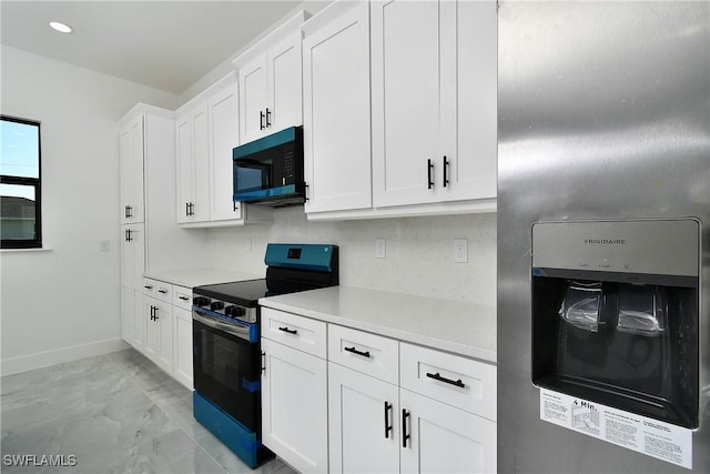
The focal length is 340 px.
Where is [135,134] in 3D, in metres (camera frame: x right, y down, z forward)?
(-2.16, -1.01, 3.39)

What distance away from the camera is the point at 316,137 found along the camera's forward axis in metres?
1.93

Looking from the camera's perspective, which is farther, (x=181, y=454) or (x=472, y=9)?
(x=181, y=454)

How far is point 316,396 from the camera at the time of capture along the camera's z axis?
1.54 meters

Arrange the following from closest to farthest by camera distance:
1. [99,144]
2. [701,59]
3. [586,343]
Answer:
1. [701,59]
2. [586,343]
3. [99,144]

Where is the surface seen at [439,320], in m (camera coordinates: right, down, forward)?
(0.33, 0.33, 1.35)

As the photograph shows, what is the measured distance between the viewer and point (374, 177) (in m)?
1.67

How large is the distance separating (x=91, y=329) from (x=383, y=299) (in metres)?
3.48

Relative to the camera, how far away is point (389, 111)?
1584 millimetres

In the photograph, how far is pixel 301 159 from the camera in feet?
6.70

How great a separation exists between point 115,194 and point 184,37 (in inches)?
73.7

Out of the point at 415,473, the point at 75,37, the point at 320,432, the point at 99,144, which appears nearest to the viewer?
the point at 415,473

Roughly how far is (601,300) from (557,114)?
0.40 metres

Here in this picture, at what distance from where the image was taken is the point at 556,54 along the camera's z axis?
70cm

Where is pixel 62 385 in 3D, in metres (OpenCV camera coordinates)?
(-2.48, 1.26, 2.91)

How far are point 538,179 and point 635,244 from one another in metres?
0.21

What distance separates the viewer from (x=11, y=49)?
3.15 m

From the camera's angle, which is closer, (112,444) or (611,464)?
(611,464)

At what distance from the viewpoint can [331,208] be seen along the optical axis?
1868mm

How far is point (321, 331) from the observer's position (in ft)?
4.95

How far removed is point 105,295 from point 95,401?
4.59 feet

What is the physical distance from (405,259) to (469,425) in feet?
3.16

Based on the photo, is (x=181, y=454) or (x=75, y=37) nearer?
(x=181, y=454)
